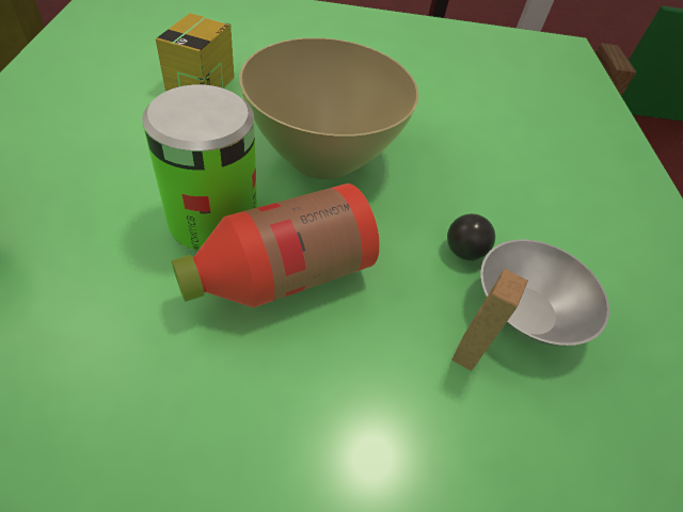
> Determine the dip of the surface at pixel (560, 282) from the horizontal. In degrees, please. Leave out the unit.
48
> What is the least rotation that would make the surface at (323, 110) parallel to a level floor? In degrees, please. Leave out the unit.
55
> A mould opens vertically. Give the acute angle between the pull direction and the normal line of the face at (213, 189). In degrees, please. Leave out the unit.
90
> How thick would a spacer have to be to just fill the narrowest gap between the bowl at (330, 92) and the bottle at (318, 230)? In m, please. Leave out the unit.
0.03
